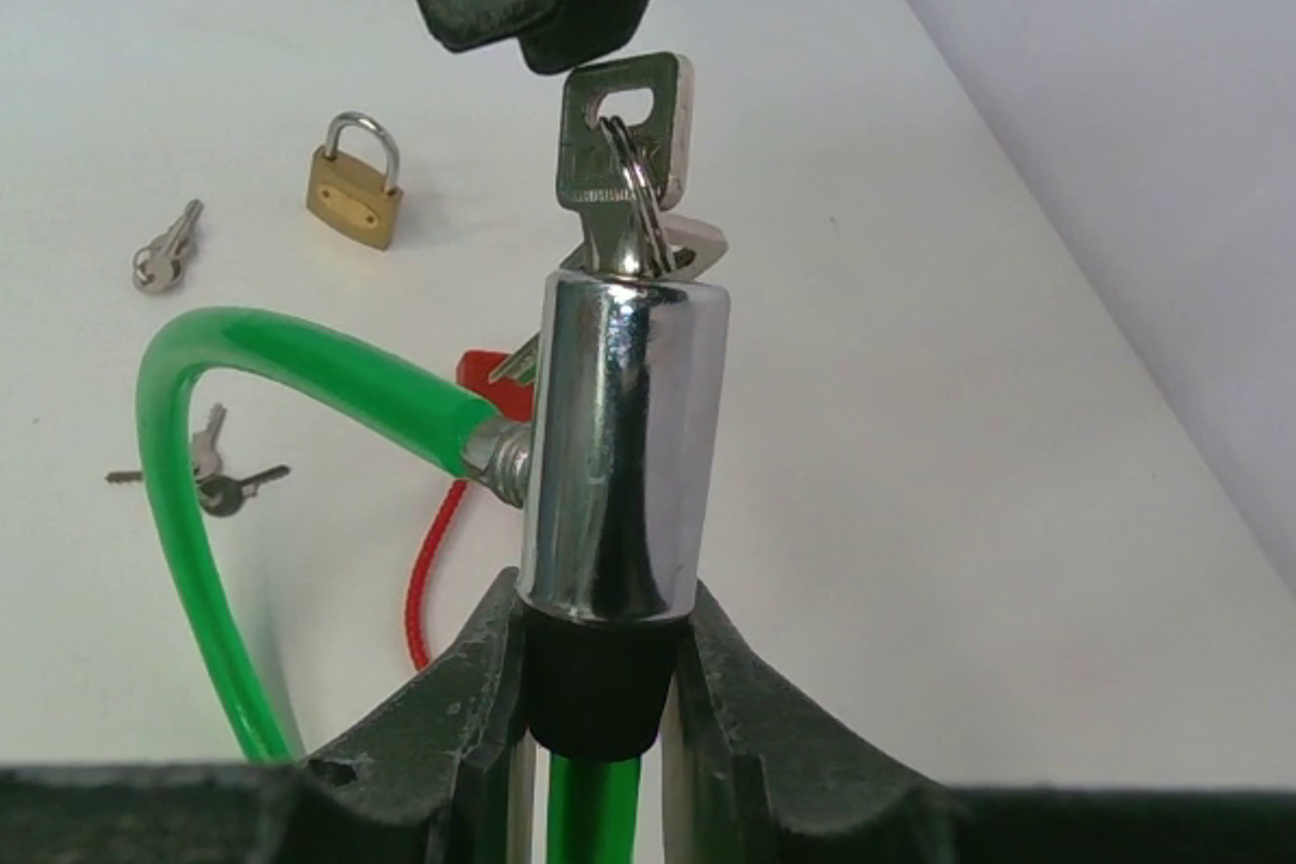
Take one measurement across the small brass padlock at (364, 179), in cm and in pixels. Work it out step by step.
True size ≈ 3.4 cm
Endpoints: (310, 167), (395, 186)
Size in the image = √((395 - 310)² + (186 - 167)²) = 87 px
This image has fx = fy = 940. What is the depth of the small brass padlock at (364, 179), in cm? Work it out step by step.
Distance = focal length × true size / size in the image = 940 × 3.4 / 87 = 36.7 cm
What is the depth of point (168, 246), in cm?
35.1
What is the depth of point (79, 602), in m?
0.29
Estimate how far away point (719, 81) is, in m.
0.53
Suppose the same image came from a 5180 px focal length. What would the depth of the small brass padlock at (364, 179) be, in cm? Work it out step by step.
Distance = focal length × true size / size in the image = 5180 × 3.4 / 87 = 202.4 cm
